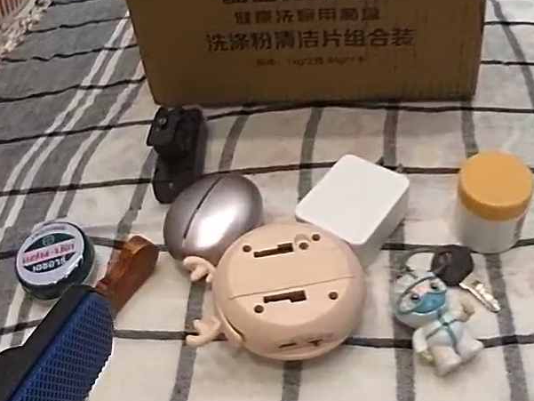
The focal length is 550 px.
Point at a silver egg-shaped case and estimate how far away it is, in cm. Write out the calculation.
Pixel: (211, 217)
Edges: (170, 253), (250, 180)
Size in pixels = √((250 - 170)² + (253 - 180)²) = 108 px
Real size ≈ 5.8 cm
Depth = focal length × real size / size in pixels = 550 × 5.8 / 108 = 29.5 cm
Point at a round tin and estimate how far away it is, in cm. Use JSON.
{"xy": [56, 257], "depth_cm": 26.8}
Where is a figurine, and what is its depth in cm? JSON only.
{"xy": [436, 310], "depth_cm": 23.2}
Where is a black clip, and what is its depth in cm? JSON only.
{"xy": [179, 155], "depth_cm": 32.3}
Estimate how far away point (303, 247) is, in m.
0.251
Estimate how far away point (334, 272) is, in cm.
24.0
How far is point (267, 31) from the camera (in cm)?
34.1
